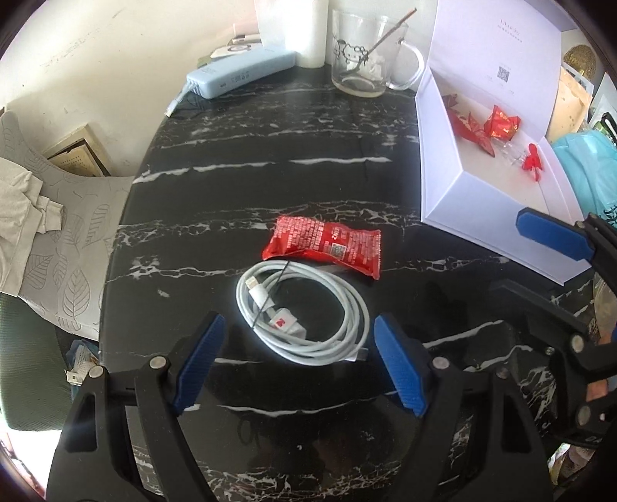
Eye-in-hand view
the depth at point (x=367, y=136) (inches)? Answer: About 8.3 inches
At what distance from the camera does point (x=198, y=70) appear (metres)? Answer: About 0.234 metres
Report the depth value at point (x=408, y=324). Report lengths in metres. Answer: About 0.135 metres
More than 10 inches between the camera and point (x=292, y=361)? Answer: No
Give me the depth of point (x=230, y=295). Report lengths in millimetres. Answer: About 141 millimetres
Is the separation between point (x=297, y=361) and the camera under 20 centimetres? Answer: Yes
